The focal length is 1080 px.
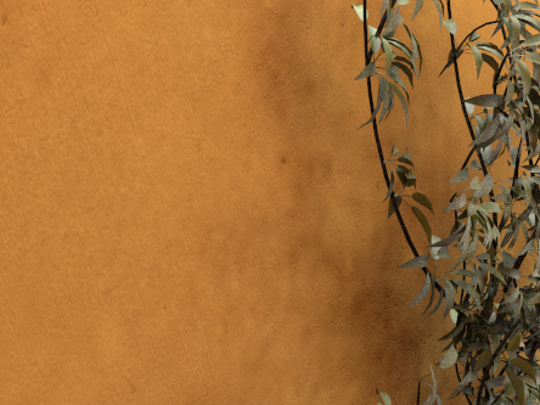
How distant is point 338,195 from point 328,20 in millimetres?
320

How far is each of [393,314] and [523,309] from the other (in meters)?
0.26

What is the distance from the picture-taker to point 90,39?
1.49 metres

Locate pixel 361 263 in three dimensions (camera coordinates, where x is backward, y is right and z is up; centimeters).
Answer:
(-208, 18, -12)

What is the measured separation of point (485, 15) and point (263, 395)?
1076 millimetres

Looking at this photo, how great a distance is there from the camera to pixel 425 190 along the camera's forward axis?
227 cm

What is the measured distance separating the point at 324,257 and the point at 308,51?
1.23 ft

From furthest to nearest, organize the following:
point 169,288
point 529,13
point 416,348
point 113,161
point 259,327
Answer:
point 416,348
point 529,13
point 259,327
point 169,288
point 113,161

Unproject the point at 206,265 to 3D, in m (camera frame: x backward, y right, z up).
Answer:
(-1.71, -0.10, -0.10)

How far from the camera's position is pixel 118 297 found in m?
1.56

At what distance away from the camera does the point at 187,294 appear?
5.52 feet

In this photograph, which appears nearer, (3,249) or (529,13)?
(3,249)

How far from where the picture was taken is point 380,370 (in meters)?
2.17

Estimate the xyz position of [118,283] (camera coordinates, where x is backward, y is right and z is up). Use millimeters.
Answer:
(-1560, -218, -118)

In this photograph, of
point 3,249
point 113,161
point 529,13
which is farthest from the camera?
point 529,13

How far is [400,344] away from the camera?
7.30 ft

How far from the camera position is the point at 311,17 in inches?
74.8

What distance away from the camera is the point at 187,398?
170 cm

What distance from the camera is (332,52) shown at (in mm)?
1957

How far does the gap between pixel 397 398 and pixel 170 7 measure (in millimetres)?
1015

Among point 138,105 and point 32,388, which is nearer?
point 32,388

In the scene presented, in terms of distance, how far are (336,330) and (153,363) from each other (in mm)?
498

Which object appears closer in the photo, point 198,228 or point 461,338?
point 198,228
